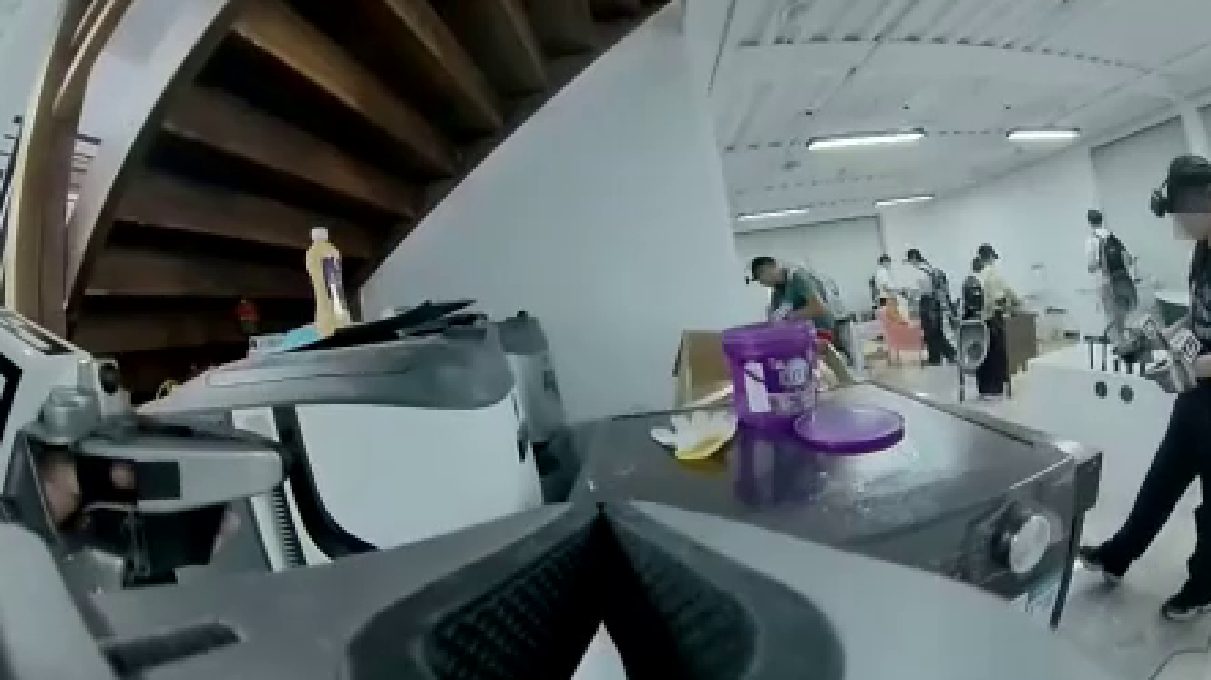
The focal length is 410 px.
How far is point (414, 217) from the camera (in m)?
1.779
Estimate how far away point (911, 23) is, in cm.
195.6
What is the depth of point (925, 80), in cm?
264.4
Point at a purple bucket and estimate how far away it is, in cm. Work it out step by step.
Pixel: (769, 356)
Edge pixels: (733, 376), (815, 376)
Size in pixels = 815 - 733 = 82 px
True size ≈ 13.5 cm
Depth = focal length * true size / size in pixels = 410 * 13.5 / 82 = 67.5 cm
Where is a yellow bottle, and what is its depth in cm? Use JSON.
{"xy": [321, 260], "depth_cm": 69.6}
